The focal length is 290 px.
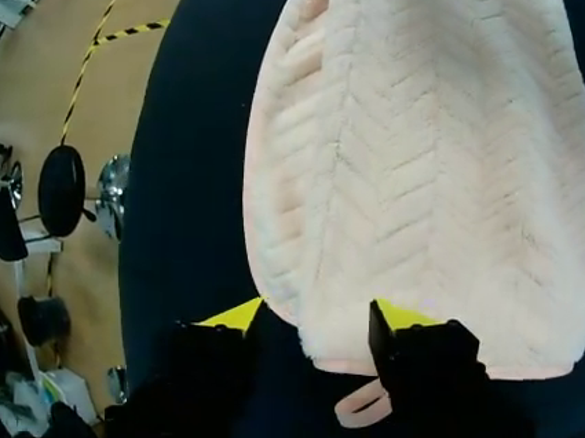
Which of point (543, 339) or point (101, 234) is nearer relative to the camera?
point (543, 339)

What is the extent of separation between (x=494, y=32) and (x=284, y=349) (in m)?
0.24

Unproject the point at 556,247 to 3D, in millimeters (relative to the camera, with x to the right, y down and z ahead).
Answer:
(158, 23, 122)

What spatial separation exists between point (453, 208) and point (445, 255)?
2.5 cm

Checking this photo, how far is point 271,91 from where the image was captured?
0.16 m

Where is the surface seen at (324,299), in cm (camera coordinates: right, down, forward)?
(1.6, 4.2, 14.7)

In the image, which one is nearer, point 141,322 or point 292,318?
point 292,318

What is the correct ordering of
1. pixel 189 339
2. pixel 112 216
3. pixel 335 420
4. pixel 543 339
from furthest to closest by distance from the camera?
pixel 112 216
pixel 335 420
pixel 543 339
pixel 189 339

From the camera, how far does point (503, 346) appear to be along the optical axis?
12.6cm

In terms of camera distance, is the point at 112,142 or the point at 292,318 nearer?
the point at 292,318

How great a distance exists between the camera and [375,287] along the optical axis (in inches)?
5.67

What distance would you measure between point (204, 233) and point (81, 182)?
0.79m

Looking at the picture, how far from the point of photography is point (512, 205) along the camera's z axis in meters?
0.13

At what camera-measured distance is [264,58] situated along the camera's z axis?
158mm

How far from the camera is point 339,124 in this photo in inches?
5.84

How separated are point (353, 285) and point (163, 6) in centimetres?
148.5

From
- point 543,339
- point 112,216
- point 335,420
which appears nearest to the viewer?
point 543,339

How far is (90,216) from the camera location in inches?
32.12

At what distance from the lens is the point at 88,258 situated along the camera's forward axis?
1076 millimetres

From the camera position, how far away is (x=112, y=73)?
106.2 centimetres

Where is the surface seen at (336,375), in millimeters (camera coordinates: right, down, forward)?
(25, 96, 158)

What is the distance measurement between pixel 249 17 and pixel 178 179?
0.13 metres

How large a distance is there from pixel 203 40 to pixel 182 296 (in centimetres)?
18.3
